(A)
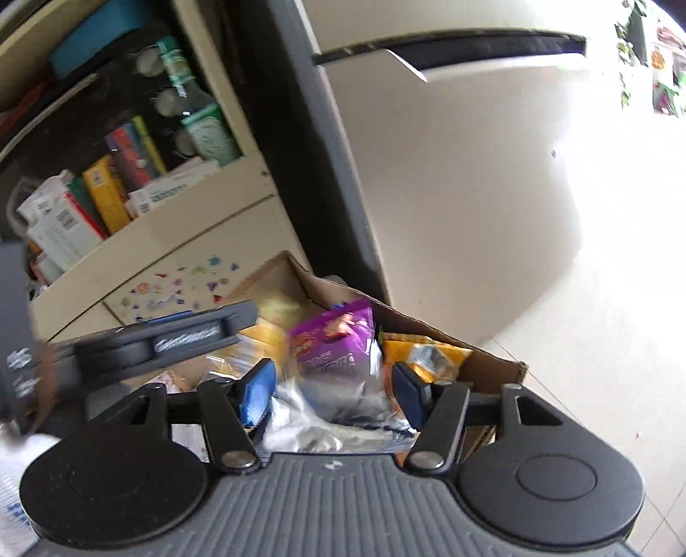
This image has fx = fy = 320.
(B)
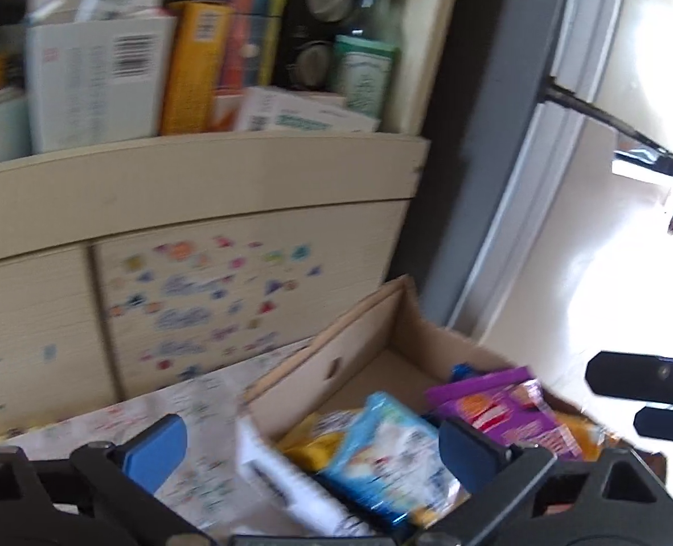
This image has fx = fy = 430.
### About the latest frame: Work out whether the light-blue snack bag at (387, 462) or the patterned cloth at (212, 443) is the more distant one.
patterned cloth

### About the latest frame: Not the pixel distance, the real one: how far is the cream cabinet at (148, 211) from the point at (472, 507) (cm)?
25

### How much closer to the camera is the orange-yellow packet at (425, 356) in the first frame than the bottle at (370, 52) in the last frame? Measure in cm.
8

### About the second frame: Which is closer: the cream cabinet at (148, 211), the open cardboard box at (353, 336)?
cream cabinet

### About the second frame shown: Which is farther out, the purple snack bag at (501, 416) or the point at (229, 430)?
point at (229, 430)

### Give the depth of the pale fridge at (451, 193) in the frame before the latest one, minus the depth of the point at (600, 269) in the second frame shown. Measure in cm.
-16

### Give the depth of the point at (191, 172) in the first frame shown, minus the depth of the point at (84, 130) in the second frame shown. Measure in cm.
12

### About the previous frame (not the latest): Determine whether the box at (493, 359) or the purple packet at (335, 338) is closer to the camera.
box

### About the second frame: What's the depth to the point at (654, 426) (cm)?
15

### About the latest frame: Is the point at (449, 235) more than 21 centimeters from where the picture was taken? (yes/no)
yes

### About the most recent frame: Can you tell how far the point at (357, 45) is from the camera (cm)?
31

